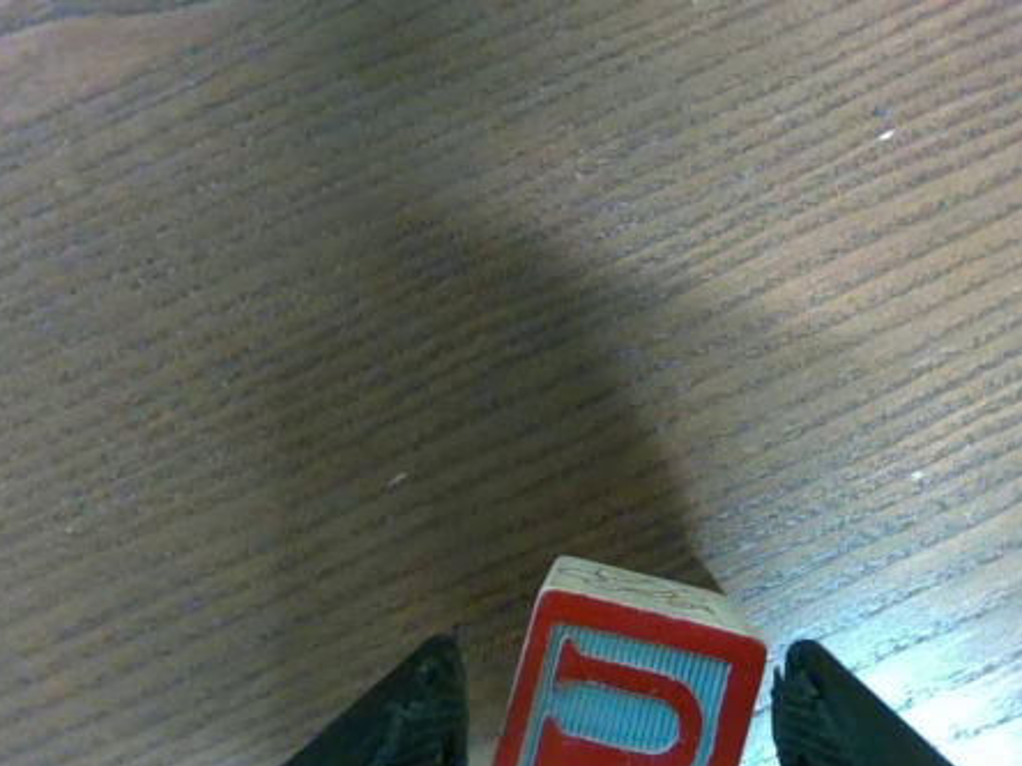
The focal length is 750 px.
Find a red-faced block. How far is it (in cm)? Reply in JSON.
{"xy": [645, 654], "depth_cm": 8.7}
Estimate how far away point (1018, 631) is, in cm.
12.4
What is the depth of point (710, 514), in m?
0.124
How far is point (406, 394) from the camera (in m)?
0.124
